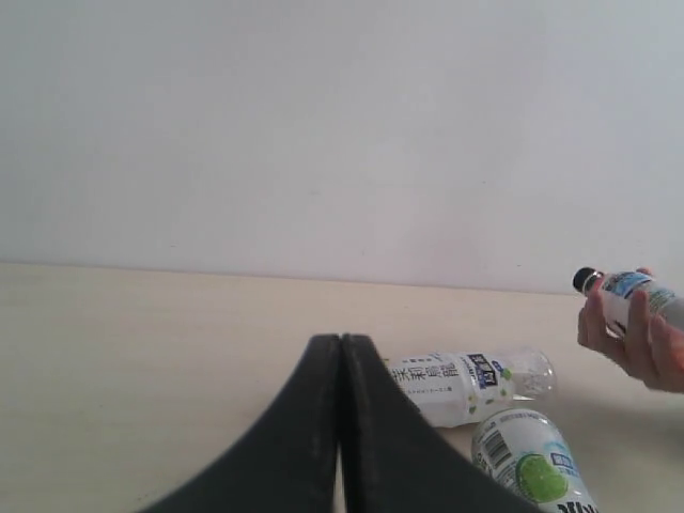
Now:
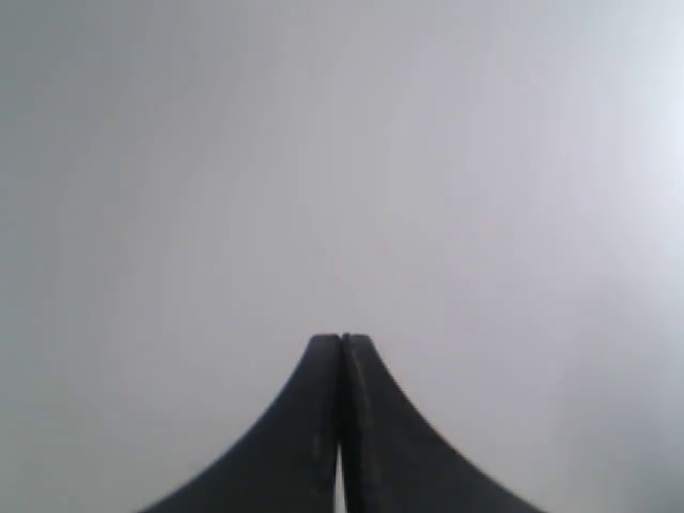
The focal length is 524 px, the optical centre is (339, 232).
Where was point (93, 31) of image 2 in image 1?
out of view
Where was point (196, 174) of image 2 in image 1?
out of view
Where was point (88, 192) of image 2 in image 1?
out of view
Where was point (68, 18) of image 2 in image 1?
out of view
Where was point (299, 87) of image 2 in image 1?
out of view
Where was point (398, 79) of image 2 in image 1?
out of view
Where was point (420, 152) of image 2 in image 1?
out of view
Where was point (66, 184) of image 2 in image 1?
out of view
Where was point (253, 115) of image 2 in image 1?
out of view
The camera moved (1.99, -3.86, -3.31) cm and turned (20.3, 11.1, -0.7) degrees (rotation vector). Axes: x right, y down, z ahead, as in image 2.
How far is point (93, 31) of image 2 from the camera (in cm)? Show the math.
In image 1: out of view, so can't triangulate
Estimated depth ≈ 46.1 cm
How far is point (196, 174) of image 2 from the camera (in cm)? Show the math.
In image 1: out of view, so can't triangulate
Estimated depth ≈ 48.2 cm
